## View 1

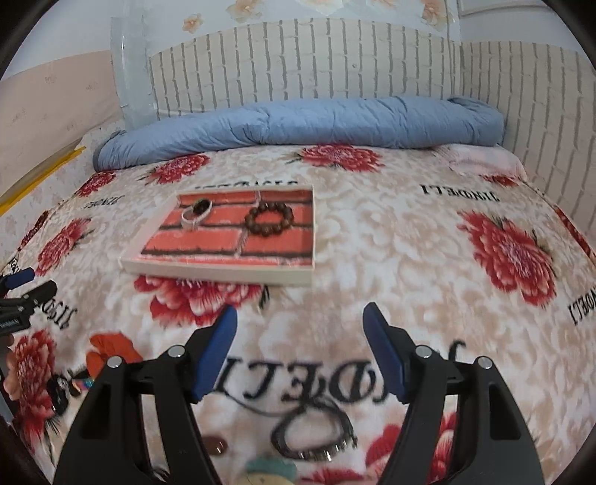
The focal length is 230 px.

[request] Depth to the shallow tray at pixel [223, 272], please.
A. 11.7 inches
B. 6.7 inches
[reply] A
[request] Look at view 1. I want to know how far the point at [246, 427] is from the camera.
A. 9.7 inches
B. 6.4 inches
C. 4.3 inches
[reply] B
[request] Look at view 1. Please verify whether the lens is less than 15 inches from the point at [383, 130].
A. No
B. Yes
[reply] A
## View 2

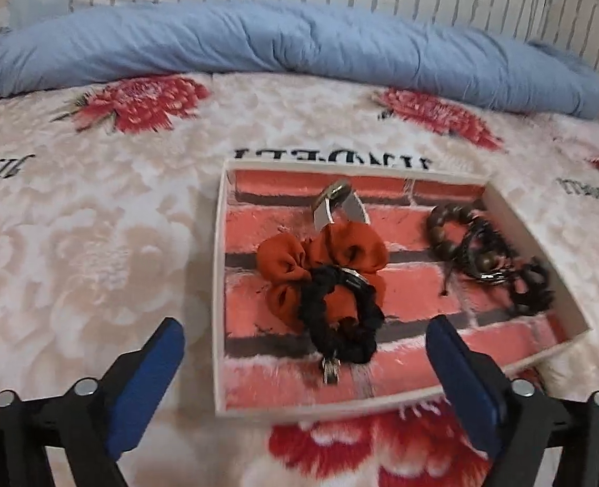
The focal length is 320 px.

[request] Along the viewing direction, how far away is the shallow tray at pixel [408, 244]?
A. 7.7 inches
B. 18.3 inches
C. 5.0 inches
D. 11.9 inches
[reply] D
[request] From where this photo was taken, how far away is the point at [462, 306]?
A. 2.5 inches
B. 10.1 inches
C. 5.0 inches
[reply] B
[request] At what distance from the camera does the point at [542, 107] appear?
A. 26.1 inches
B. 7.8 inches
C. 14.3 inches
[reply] A
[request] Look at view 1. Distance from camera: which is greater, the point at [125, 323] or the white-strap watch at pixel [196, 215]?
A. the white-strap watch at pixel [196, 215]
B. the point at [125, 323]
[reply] A
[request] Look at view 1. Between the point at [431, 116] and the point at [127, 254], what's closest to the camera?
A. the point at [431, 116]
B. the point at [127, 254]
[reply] B
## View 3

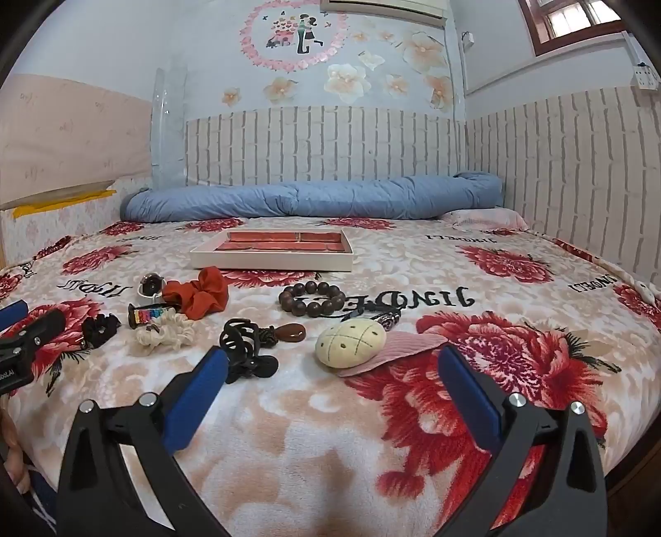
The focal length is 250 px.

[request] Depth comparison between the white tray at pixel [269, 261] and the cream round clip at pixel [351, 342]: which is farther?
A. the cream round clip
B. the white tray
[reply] B
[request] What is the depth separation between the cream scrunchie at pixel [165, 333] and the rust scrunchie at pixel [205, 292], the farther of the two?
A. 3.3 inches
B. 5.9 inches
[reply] A
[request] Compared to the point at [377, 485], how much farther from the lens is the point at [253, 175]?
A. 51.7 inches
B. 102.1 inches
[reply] A
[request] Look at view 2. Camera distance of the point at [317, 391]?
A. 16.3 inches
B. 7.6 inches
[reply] B
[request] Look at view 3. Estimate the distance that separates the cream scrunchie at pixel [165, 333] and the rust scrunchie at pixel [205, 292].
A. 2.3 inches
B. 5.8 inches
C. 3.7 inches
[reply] C
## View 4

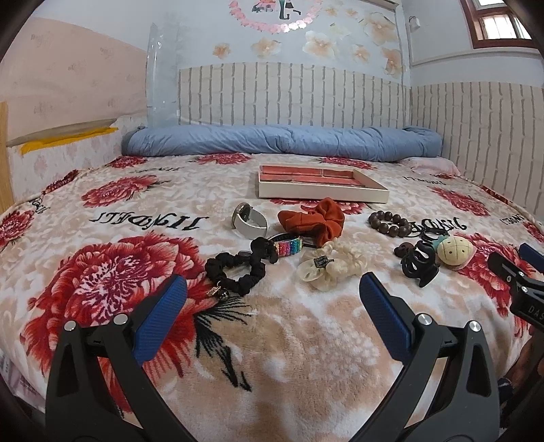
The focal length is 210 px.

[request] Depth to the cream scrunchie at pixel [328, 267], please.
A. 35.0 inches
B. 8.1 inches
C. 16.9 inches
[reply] B
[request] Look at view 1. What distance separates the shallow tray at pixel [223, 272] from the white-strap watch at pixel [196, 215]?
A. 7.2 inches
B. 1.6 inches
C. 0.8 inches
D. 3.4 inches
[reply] A
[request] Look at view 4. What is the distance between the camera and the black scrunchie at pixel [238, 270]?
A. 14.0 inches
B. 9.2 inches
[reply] B
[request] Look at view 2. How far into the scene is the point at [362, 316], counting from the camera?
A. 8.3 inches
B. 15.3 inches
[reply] A
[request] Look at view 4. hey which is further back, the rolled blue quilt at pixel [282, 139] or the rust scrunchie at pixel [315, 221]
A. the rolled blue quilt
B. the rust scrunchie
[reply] A
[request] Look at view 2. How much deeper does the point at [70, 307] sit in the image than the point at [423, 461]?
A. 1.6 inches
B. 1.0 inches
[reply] A
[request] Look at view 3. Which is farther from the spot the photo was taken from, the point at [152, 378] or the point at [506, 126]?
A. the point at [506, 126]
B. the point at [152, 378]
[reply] A
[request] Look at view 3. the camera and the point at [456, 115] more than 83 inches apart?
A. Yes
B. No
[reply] B
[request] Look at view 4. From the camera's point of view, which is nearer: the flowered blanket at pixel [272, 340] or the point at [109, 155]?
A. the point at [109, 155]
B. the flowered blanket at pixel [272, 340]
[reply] B
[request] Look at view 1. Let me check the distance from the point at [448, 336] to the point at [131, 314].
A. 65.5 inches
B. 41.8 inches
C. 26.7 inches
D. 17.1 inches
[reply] D
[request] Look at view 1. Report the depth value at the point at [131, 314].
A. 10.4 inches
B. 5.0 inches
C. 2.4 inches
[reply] A
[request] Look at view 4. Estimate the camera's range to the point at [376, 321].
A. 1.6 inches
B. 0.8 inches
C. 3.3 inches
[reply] C
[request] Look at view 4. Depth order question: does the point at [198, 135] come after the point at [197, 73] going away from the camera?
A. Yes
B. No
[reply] B
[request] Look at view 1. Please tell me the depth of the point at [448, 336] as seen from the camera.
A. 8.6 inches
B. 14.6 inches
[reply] A
